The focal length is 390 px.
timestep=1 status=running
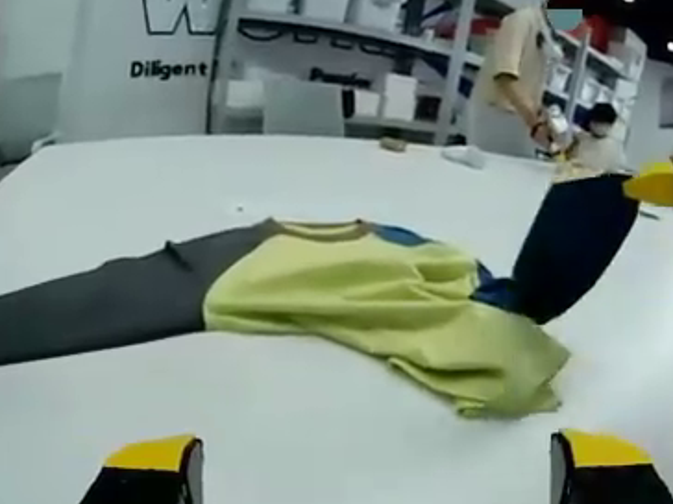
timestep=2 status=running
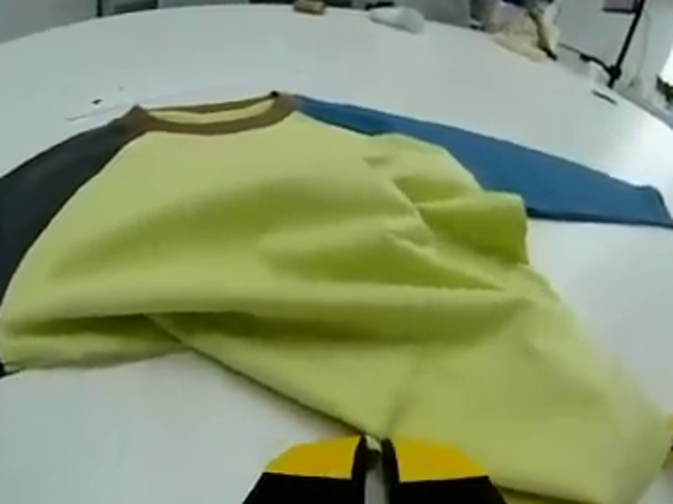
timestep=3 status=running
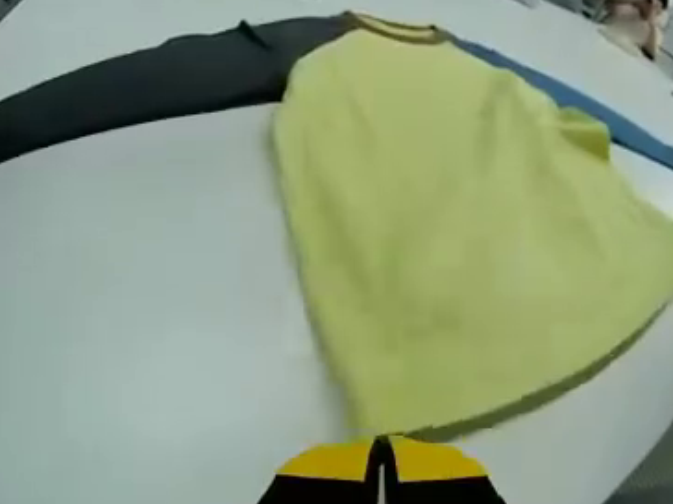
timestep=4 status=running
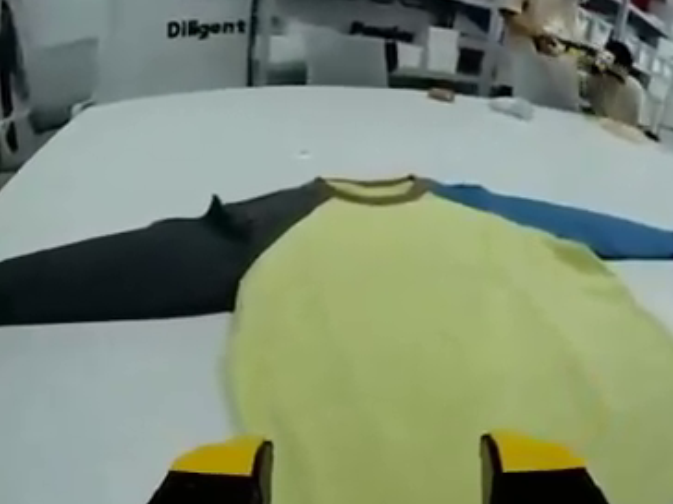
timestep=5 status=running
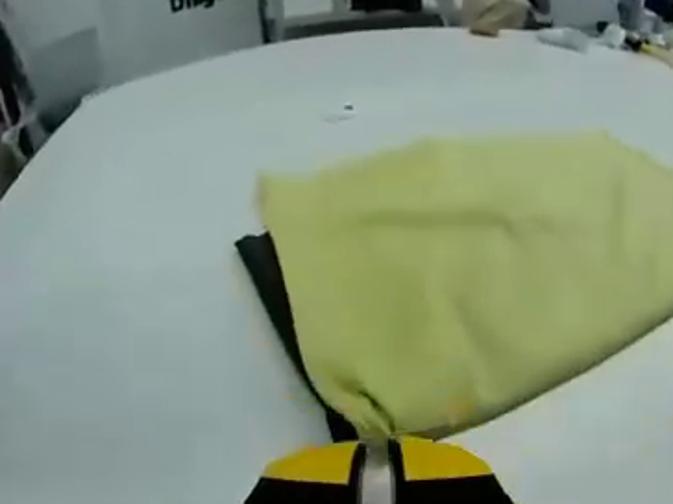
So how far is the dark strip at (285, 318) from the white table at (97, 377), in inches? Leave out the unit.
4
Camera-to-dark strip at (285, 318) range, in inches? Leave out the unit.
7
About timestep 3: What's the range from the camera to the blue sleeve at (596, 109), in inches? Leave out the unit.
17
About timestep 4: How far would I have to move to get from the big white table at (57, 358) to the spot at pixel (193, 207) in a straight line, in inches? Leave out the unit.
9
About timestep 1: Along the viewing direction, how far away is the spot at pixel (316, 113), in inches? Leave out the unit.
78
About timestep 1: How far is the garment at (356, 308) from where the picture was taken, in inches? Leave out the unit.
12
